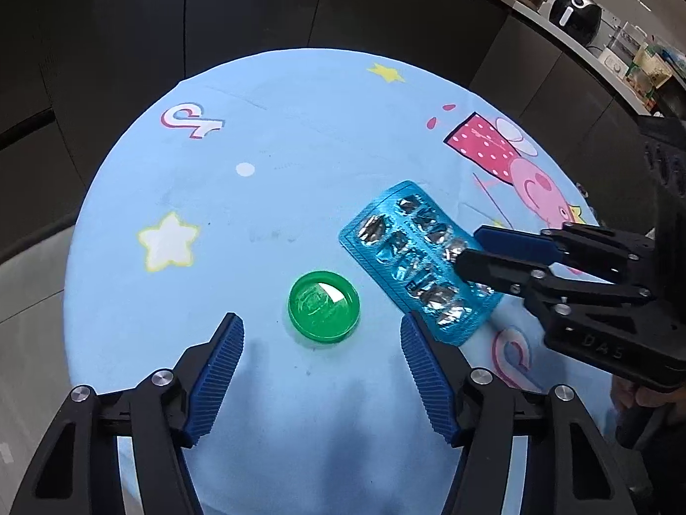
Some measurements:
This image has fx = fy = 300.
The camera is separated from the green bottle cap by 6.2 inches.
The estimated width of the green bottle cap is 1.5 inches.
